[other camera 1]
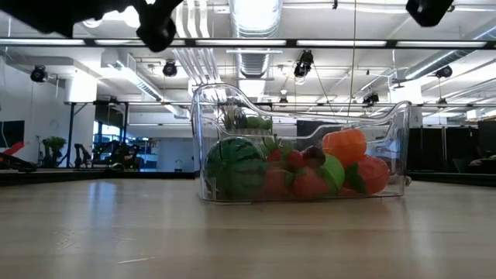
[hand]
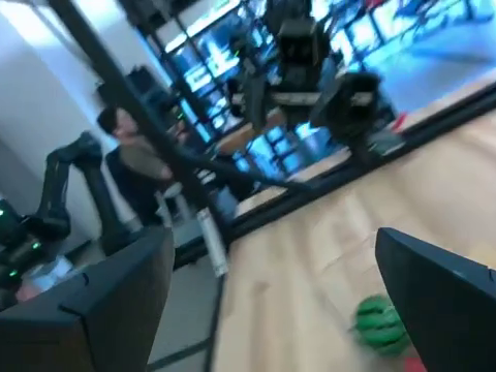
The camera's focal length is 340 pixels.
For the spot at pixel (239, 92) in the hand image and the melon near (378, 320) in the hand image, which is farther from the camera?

spot at pixel (239, 92) in the hand image

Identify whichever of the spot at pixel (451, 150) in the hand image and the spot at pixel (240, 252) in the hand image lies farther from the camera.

spot at pixel (240, 252) in the hand image

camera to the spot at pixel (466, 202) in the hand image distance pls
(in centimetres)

49.8

